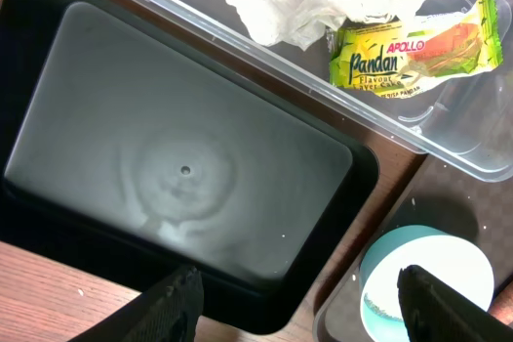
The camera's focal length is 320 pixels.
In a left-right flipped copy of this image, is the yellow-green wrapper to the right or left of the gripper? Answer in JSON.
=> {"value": "left"}
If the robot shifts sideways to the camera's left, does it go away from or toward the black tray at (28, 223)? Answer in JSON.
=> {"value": "toward"}
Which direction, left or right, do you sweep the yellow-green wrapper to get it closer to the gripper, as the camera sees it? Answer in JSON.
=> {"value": "left"}
